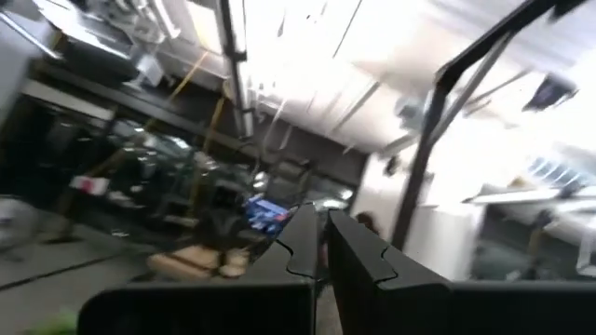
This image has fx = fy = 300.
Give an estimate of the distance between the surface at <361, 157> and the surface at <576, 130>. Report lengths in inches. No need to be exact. 134 inches.
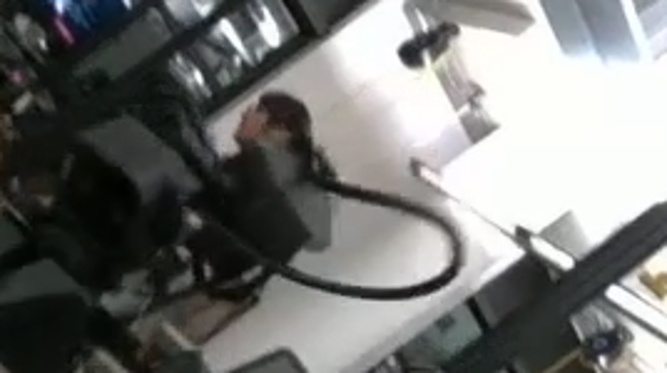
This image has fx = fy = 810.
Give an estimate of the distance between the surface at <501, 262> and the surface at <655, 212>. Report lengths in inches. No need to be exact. 180 inches.
